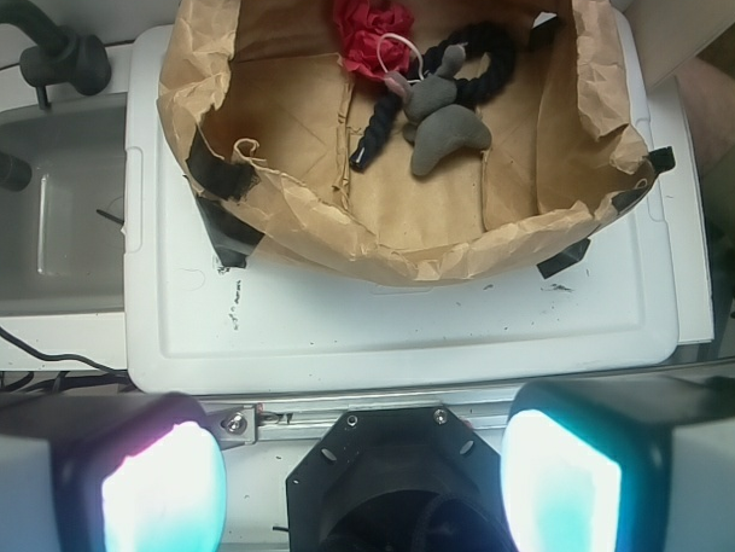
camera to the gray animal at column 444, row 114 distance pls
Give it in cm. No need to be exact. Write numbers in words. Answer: Twenty-eight centimetres
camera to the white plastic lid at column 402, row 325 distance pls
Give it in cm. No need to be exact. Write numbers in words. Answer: Twenty-nine centimetres
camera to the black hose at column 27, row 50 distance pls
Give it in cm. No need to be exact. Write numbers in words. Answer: Twenty-seven centimetres
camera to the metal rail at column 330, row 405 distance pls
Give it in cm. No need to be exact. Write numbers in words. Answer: Twenty-eight centimetres
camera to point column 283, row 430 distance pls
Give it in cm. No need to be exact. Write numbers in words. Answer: Twenty-eight centimetres
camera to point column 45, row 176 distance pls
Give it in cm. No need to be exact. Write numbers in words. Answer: Thirty-six centimetres
